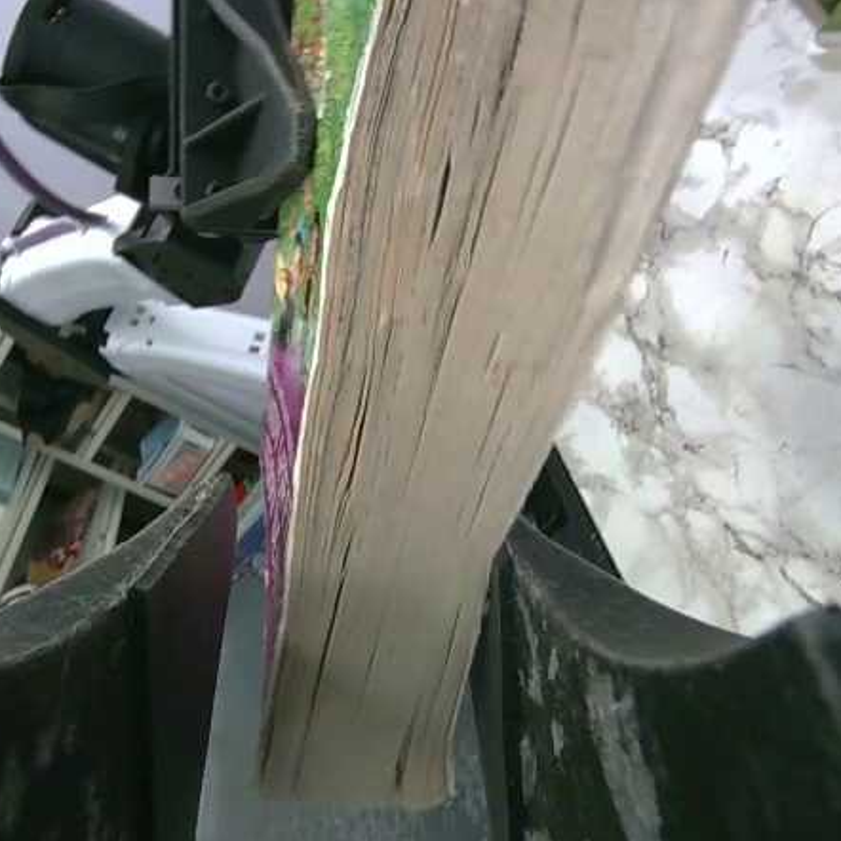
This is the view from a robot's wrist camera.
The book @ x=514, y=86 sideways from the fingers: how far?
2.0 cm right.

